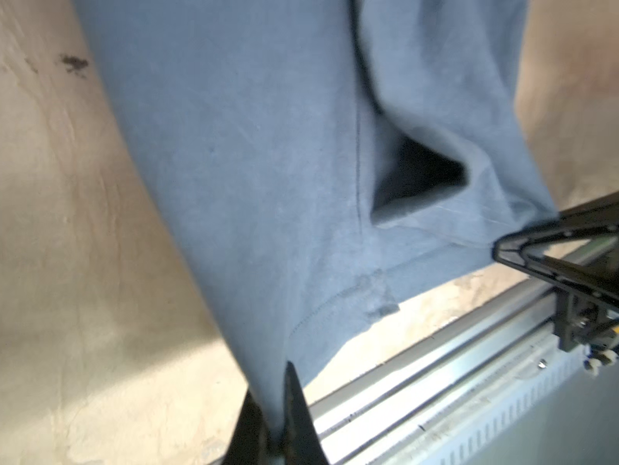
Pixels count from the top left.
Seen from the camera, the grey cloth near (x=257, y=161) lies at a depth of 0.101 m.
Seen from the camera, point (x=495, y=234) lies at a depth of 0.172 m.
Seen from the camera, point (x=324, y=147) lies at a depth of 0.111 m.
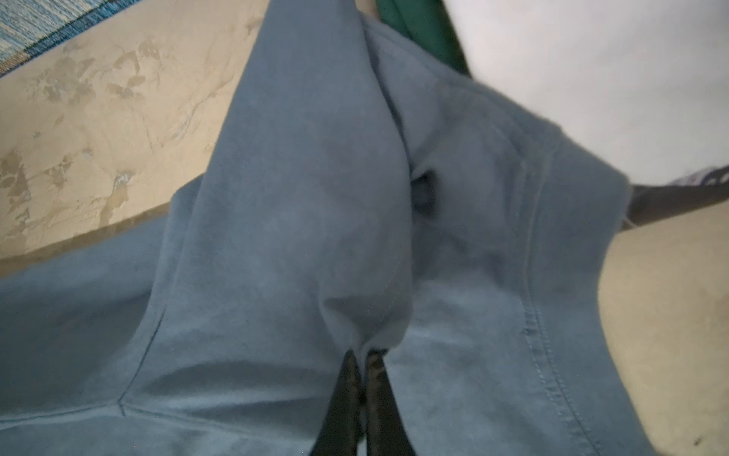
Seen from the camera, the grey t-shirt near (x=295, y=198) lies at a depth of 0.149 m.
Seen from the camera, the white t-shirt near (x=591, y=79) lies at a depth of 0.099 m.
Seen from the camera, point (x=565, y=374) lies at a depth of 0.128 m.
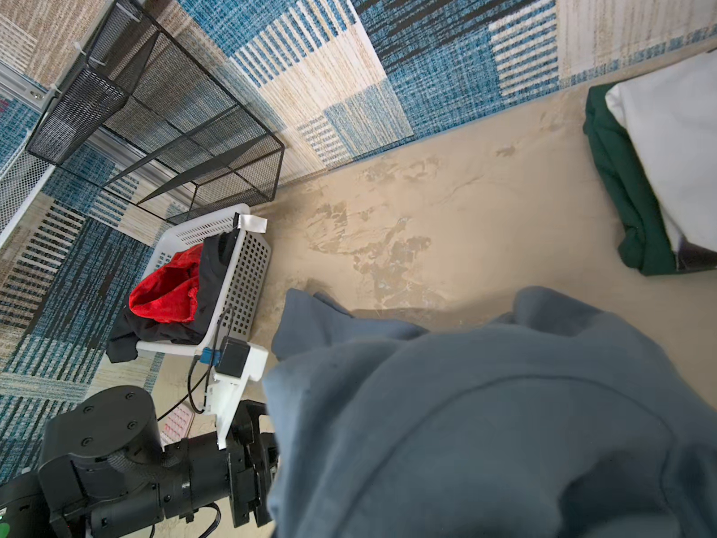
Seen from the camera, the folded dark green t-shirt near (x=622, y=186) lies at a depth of 0.323 m.
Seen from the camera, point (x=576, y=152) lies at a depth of 0.383 m.
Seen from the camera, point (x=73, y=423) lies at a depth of 0.208 m.
